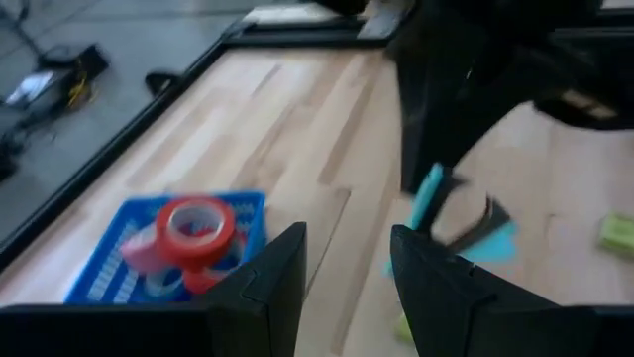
Give the end-effector-frame move to the remover seen at (x=436, y=202), all three parts. No need to be exact.

right by 39mm, up by 1mm, forward by 27mm

